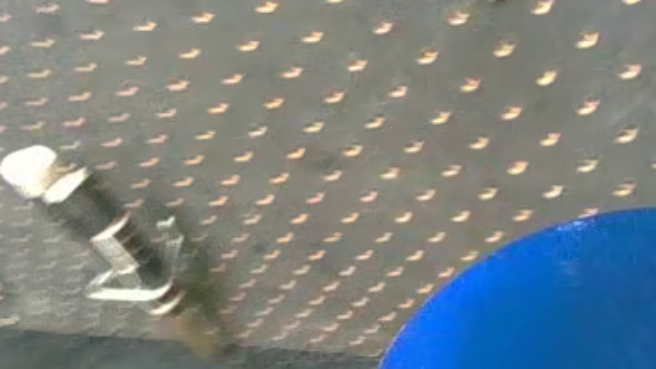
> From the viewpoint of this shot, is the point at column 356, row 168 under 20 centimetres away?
No.
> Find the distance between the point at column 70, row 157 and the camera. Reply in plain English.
In camera coordinates, the point at column 70, row 157 has a depth of 30.3 centimetres.
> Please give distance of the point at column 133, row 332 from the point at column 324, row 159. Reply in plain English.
Taking depth into account, the point at column 133, row 332 and the point at column 324, row 159 are 23.6 centimetres apart.
